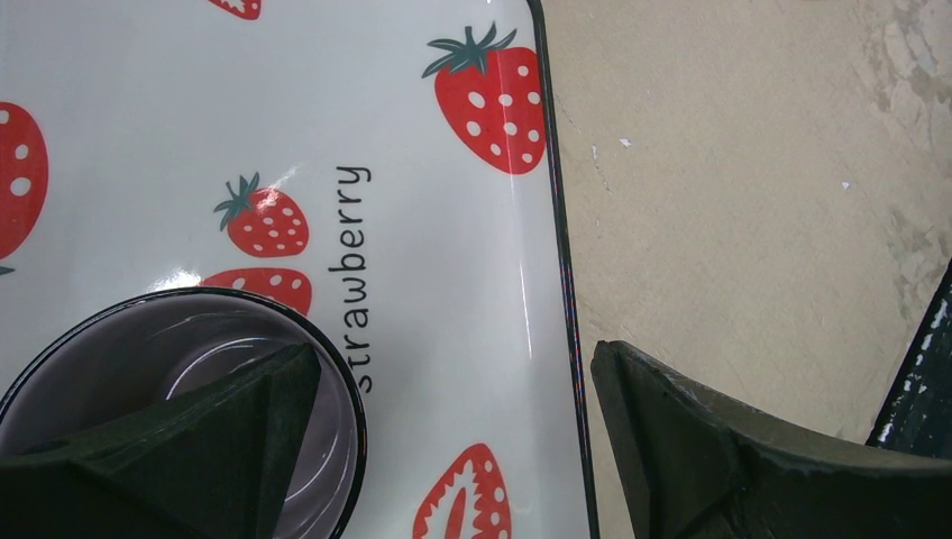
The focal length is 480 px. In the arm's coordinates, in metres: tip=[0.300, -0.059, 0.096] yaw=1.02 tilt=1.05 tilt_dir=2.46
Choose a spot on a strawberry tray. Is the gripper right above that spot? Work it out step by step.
Strawberry tray: at (289, 151)
Spot straight below the gripper: (427, 362)
Offset right in the picture ≈ -0.069 m
Offset up in the picture ≈ 0.097 m
Picture right, in the arm's axes = (cos(yaw), sin(yaw)) = (cos(1.02), sin(1.02)) = (0.523, 0.852)
Picture up, in the arm's axes = (-sin(yaw), cos(yaw)) = (-0.852, 0.523)
Move = offset right * picture right + offset up * picture up = -0.069 * (0.523, 0.852) + 0.097 * (-0.852, 0.523) = (-0.119, -0.008) m
Goal = tip + move = (0.300, -0.059) + (-0.119, -0.008) = (0.181, -0.067) m
Length of the move = sqrt((-0.119)^2 + (-0.008)^2) = 0.119 m
Lined up (within 0.02 m)? 0.119 >= 0.02, so no
